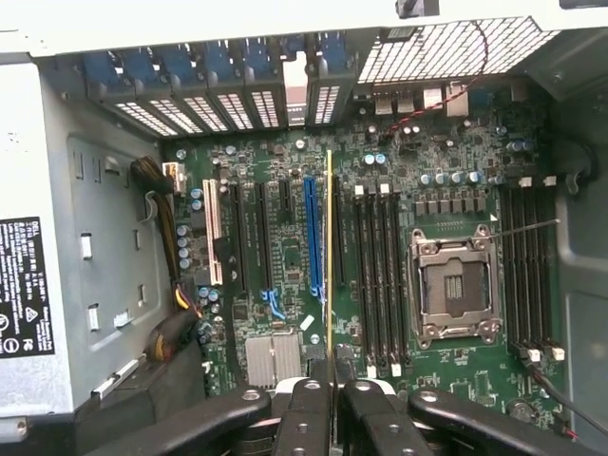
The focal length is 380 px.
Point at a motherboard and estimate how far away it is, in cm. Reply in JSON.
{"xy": [442, 301], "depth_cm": 31.4}
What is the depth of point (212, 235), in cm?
30.0
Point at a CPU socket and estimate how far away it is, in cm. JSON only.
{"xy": [454, 271], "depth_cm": 31.3}
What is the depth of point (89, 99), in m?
0.207
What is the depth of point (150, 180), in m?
0.248
